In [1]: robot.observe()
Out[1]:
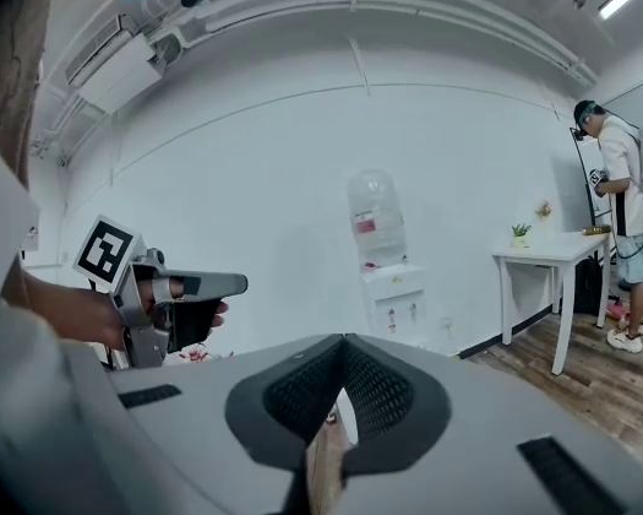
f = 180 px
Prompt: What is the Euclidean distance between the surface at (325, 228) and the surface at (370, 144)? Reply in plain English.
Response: Just about 651 millimeters.

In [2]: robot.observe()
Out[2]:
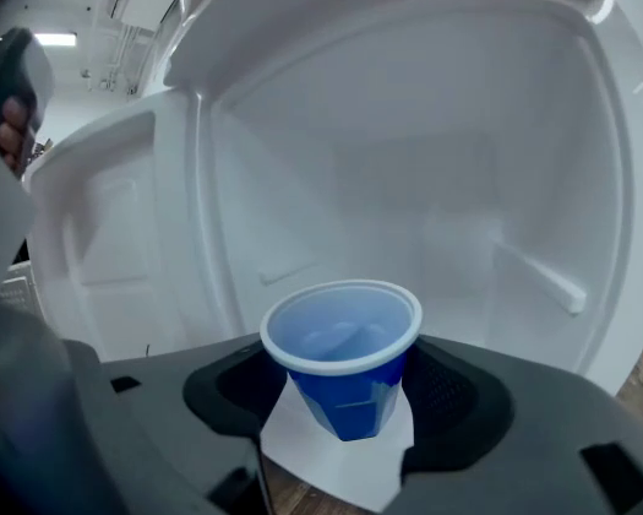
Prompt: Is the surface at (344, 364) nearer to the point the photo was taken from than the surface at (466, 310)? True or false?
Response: True

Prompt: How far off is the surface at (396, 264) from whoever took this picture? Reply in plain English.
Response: About 216 millimeters.

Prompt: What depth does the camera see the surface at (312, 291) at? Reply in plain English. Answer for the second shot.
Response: Maybe 99 millimeters.

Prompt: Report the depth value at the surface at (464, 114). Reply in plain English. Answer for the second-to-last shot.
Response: It's about 957 millimeters away.

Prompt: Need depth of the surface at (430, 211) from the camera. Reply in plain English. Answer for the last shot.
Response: Maybe 180 millimeters.

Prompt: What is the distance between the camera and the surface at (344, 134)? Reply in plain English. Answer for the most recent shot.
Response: The surface at (344, 134) sits about 184 millimeters away.

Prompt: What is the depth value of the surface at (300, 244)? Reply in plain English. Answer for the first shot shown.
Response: Roughly 1144 millimeters.

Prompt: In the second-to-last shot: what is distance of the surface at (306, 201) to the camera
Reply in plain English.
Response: The depth is 1127 millimeters.

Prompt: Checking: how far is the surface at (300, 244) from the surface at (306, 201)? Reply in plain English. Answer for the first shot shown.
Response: approx 272 millimeters

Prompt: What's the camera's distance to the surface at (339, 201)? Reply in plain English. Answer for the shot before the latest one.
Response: Depth: 1108 millimeters.

